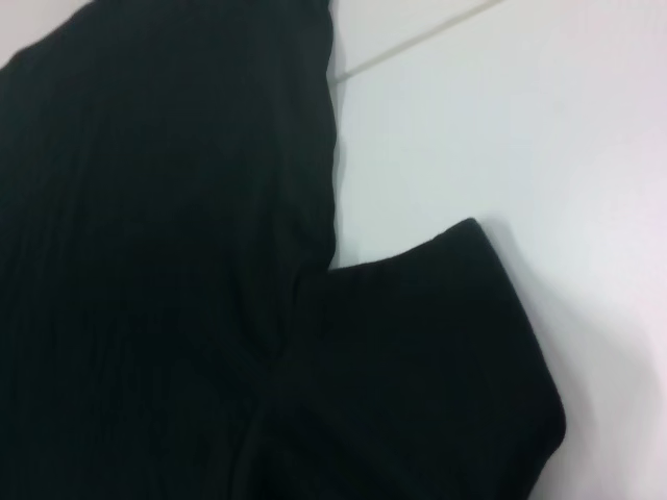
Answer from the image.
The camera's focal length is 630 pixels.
<question>Which of these two is further from the camera: point column 430, row 452, point column 182, row 399?</question>
<answer>Point column 182, row 399 is deeper.</answer>
<question>Find the difference in distance from the camera, point column 450, row 57 versus the sleeve located at column 417, row 355. Answer in centimetres.</question>
<answer>I'd say 6.4 centimetres.</answer>
<question>Which is further off, point column 401, row 444 or point column 286, row 185?</question>
<answer>Point column 286, row 185 is farther.</answer>
